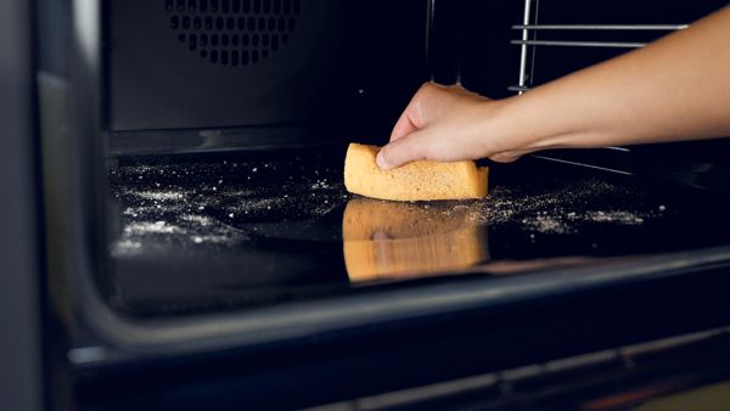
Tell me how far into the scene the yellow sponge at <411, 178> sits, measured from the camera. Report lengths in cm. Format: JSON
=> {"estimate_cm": 107.0}
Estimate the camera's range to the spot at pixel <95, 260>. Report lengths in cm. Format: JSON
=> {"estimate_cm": 67.8}
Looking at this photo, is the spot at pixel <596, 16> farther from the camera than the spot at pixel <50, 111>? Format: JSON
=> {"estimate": true}
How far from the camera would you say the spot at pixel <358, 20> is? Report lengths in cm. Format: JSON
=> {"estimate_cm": 125.4}
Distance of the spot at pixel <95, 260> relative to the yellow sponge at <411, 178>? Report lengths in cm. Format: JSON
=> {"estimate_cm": 43.6}
